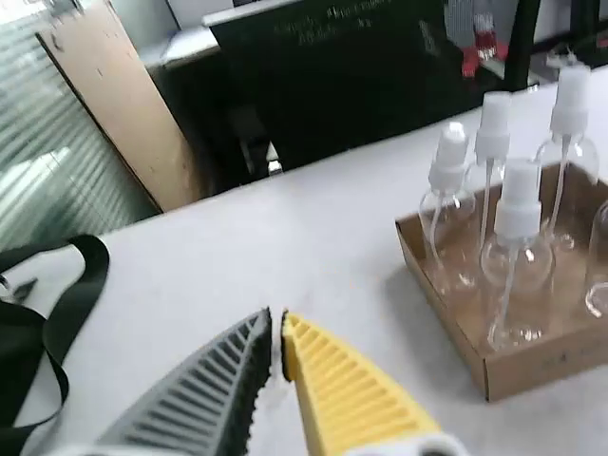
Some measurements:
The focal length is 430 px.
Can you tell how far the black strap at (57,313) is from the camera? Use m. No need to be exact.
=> 0.47 m or so.
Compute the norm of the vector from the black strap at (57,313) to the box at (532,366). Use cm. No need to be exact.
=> Around 46 cm.
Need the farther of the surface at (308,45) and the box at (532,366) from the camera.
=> The surface at (308,45) is farther.
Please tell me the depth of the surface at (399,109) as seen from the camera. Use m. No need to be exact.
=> Around 0.72 m.
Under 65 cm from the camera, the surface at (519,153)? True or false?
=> true
